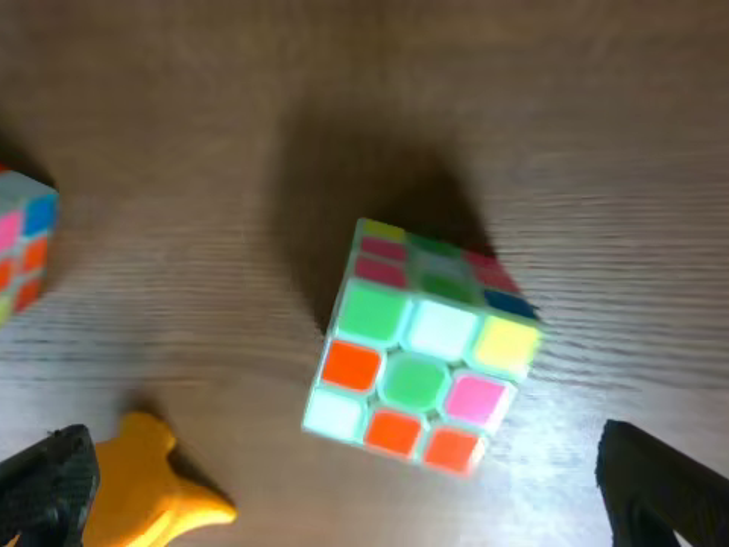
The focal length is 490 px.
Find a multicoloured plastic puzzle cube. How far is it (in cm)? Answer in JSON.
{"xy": [435, 333], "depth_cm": 13.6}
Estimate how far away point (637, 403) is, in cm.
20.1
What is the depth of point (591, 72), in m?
0.159
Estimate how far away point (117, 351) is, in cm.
22.1
